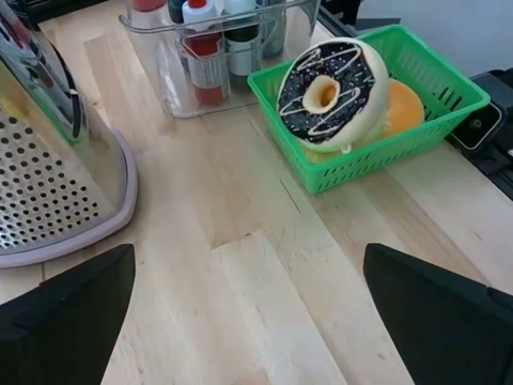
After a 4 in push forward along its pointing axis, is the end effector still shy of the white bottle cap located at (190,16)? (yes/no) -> yes
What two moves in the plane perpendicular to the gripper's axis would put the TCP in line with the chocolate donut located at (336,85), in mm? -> right 70 mm; up 46 mm
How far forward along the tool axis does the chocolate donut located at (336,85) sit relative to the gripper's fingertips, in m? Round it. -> 0.16 m
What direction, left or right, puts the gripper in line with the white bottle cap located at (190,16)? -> left
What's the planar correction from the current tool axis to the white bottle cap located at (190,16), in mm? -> left 36 mm; up 97 mm
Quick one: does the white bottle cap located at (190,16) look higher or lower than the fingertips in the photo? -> higher
